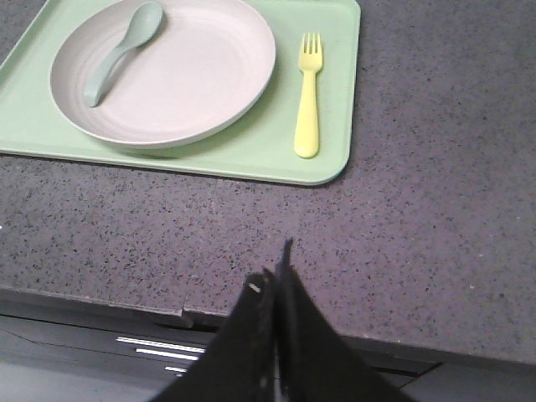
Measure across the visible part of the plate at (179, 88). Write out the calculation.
Physical span ≈ 21.9 cm
Opposite edges: (50, 74), (270, 74)
Span in the image = 270 - 50 = 220 px
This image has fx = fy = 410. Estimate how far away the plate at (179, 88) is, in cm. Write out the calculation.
Distance from the camera = focal length × physical span / span in the image = 410 × 21.9 / 220 = 40.8 cm
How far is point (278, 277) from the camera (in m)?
0.109
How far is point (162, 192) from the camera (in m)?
0.365
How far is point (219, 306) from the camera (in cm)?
30.9
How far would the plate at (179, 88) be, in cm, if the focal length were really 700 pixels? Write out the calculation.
Distance from the camera = focal length × physical span / span in the image = 700 × 21.9 / 220 = 69.7 cm
